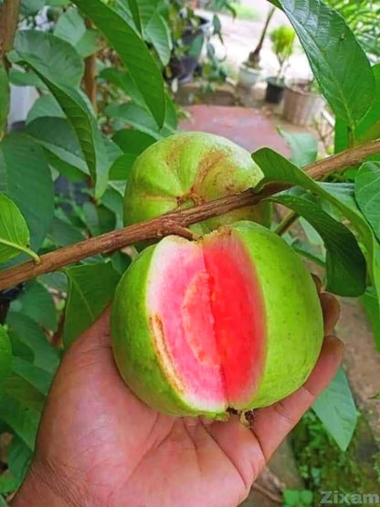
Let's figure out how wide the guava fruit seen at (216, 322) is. 3.6 inches.
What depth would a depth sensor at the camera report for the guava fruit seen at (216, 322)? 17.9 inches.
